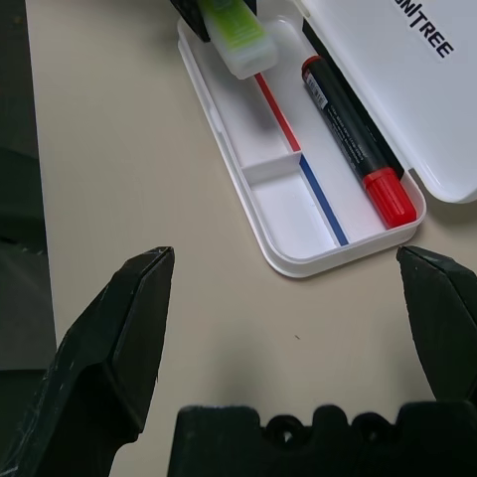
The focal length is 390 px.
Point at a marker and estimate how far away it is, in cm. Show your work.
Pixel: (388, 196)
Endpoints: (342, 151), (369, 134)
Apparent size = sqrt((369 - 342)^2 + (151 - 134)^2) = 32 px
Real size ≈ 1.6 cm
Distance = focal length * real size / apparent size = 390 * 1.6 / 32 = 19.5 cm
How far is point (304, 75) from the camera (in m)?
0.238
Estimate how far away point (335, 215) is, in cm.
20.2
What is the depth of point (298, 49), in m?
0.262
